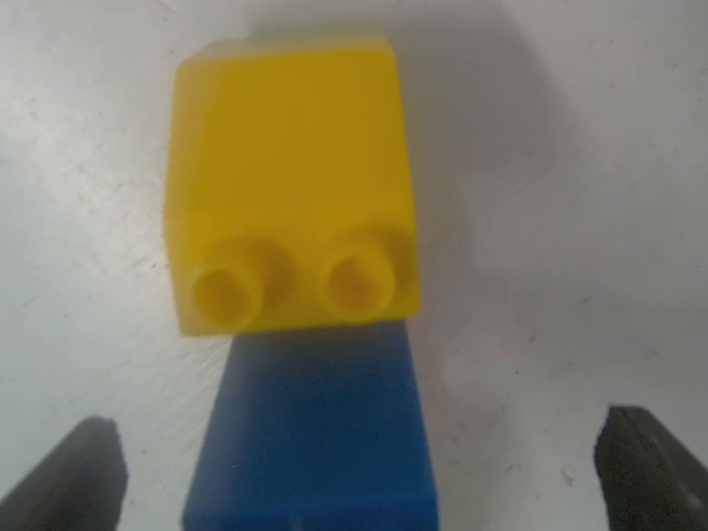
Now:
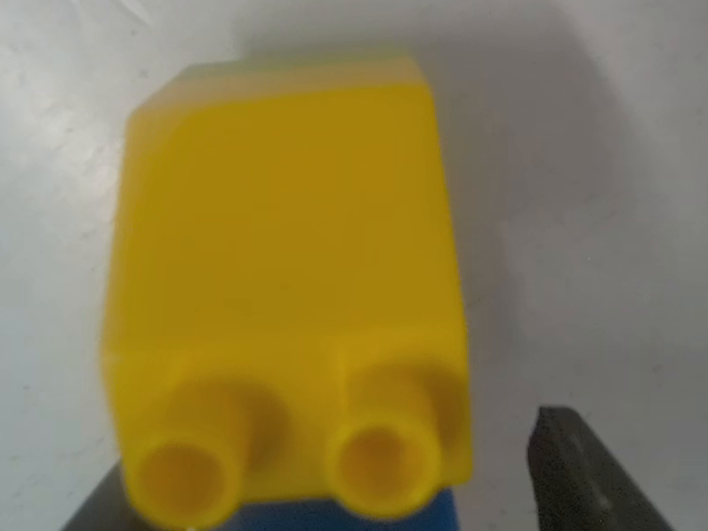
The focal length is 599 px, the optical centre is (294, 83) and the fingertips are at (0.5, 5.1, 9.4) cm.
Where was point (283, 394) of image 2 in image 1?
[290, 248]
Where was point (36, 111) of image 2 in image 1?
[84, 82]
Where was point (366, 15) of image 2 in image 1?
[348, 6]
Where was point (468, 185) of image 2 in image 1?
[429, 145]
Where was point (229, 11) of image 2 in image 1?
[241, 2]
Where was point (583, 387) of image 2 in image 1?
[530, 316]
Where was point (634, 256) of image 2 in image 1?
[565, 204]
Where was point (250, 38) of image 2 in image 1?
[258, 23]
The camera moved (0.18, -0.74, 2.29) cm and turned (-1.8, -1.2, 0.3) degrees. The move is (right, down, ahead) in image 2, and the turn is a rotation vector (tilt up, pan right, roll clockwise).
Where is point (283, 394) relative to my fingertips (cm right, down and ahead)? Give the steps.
In image 1: (290, 248)
Lens distortion: small
Without the rotation = (290, 248) rotated by (1.8, 1.2, -0.3) degrees = (303, 228)
Parallax in y = 228 - 394 = -166 px
Pixels from centre = 228 - 83 = 145 px
Depth = (focal length · move down - pixels from centre · move ahead) / parallax = (599 · (-0.74) - 145 · 2.29) / (-166) = (-443.26 - 332.05) / (-166) = -775.31 / (-166) = 4.7 cm
Right of the camera = (x - centre x) · depth / focal length = (283 - 294) · 4.7 / 599 = -0.1 cm
Down from the camera = (y - centre y) · depth / focal length = (394 - 83) · 4.7 / 599 = 2.4 cm
Offset = (right, down, depth) - fingertips = (-0.1, 2.4, 4.7) - (0.5, 5.1, 9.4) = (-0.6, -2.7, -4.7) cm
If I closed now, would that point be between the fingertips? no
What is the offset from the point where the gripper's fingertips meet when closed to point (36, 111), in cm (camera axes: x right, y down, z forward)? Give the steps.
In image 1: (84, 82)
Lens distortion: small
Without the rotation = (84, 82) rotated by (1.8, 1.2, -0.3) degrees = (98, 64)
Parallax in x = 98 - 36 = 62 px
Pixels from centre = 98 - 294 = -196 px
Depth = (focal length · move right - pixels from centre · move ahead) / parallax = (599 · 0.18 - (-196) · 2.29) / 62 = (107.82 - (-448.84)) / 62 = 556.66 / 62 = 9.0 cm
Right of the camera = (x - centre x) · depth / focal length = (36 - 294) · 9.0 / 599 = -3.9 cm
Down from the camera = (y - centre y) · depth / focal length = (111 - 83) · 9.0 / 599 = 0.4 cm
Offset = (right, down, depth) - fingertips = (-3.9, 0.4, 9.0) - (0.5, 5.1, 9.4) = (-4.4, -4.7, -0.4) cm
If I closed now, would that point be between the fingertips? no
